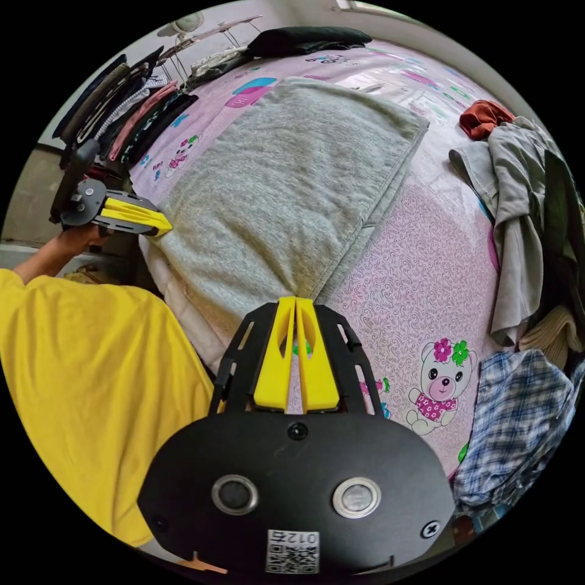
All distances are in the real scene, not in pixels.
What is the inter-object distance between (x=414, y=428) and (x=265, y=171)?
1.356 ft

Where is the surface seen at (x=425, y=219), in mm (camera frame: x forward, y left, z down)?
(175, -177, -107)

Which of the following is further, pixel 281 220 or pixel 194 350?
pixel 194 350

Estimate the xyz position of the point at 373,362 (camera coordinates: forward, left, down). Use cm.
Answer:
(18.6, -9.7, 7.7)

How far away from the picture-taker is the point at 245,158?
0.640ft

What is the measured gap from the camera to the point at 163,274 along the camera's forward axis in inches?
10.56

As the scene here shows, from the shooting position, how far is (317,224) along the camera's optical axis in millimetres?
169

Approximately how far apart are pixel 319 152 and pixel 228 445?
0.268m

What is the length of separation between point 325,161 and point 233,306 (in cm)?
21.2

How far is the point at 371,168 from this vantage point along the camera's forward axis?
0.504 feet

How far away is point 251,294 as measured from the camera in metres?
0.195

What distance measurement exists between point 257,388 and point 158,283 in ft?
1.124

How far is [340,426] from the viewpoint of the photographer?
0.045m

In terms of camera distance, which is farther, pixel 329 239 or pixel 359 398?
pixel 329 239

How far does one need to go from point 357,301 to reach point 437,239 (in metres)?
0.145

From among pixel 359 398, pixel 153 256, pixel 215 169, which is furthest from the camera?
pixel 153 256

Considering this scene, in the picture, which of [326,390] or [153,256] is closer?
[326,390]

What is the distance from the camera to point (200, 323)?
0.800 ft

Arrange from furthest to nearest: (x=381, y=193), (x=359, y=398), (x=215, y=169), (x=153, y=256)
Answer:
(x=153, y=256)
(x=215, y=169)
(x=381, y=193)
(x=359, y=398)

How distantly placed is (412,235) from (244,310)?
233 mm

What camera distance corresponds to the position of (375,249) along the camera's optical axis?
0.189 meters

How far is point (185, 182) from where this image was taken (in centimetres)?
22.6

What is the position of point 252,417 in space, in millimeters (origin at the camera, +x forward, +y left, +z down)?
(48, 14, 39)
